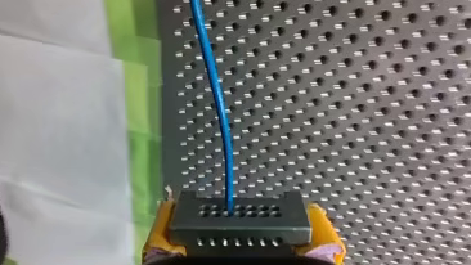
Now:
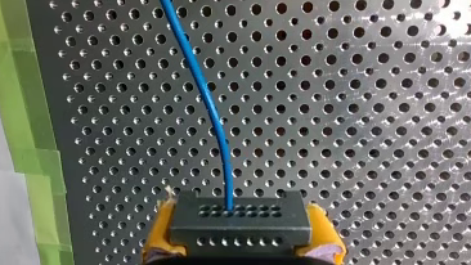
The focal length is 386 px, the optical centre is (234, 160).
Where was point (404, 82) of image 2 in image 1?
out of view
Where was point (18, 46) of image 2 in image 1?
out of view
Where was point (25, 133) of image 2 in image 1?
[122, 18]
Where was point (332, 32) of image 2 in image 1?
out of view
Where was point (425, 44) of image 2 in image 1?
out of view
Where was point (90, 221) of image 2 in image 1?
[179, 116]
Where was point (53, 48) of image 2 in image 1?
out of view
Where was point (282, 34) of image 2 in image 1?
out of view
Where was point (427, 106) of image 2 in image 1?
out of view
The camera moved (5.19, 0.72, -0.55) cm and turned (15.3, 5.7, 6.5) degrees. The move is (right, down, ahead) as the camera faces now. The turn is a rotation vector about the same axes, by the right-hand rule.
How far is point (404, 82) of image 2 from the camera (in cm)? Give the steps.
In image 1: out of view, so can't triangulate
Depth ≈ 31.7 cm
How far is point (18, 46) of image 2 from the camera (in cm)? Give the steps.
In image 1: out of view, so can't triangulate
Depth ≈ 34.4 cm
